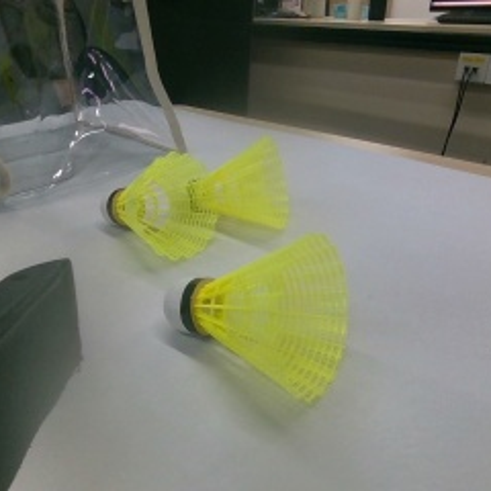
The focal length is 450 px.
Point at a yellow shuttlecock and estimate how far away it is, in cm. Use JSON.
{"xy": [287, 330], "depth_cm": 19.5}
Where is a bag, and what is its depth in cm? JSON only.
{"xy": [3, 91], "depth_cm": 37.5}
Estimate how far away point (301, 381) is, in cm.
18.1
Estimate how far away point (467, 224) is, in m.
0.312
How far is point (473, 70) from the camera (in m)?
1.363
